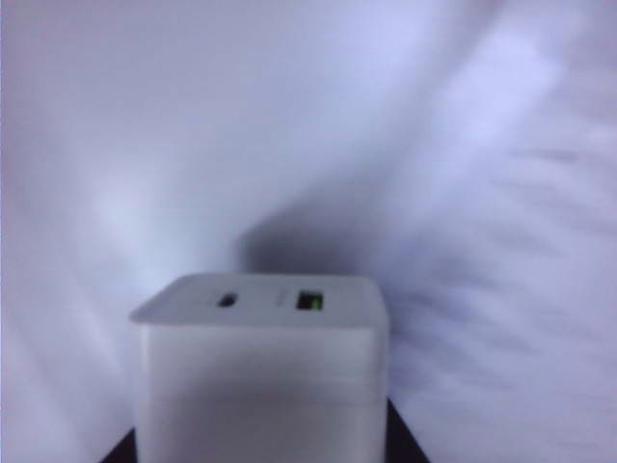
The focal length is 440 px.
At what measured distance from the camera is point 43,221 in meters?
0.12

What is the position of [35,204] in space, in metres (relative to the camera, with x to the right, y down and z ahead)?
(-0.076, -0.007, 0.119)

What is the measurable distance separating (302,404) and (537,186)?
69 mm

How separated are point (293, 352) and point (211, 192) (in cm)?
5.7

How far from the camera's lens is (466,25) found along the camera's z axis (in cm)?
9.0

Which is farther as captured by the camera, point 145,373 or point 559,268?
point 559,268

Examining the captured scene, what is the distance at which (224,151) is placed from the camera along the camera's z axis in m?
0.11

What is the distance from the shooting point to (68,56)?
10.7 centimetres

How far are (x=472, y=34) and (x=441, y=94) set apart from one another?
0.01 metres

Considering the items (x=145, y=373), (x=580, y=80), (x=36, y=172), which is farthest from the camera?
(x=36, y=172)

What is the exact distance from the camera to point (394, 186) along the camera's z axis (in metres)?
0.10

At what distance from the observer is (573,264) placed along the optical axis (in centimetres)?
9.9

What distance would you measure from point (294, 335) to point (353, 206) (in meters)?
0.04

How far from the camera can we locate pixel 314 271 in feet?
0.36

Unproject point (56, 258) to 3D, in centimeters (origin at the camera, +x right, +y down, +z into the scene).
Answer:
(-7.2, 0.8, 12.3)

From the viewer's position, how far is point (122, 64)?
0.347 feet

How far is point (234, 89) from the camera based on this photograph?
0.10 metres

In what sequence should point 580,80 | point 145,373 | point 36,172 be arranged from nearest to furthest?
1. point 145,373
2. point 580,80
3. point 36,172

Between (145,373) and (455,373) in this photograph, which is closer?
(145,373)

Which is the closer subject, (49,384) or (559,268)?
(559,268)

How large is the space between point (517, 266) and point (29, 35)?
130 mm

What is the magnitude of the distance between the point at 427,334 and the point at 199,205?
0.216ft

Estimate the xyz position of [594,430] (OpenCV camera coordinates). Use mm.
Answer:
(67, 48, 104)
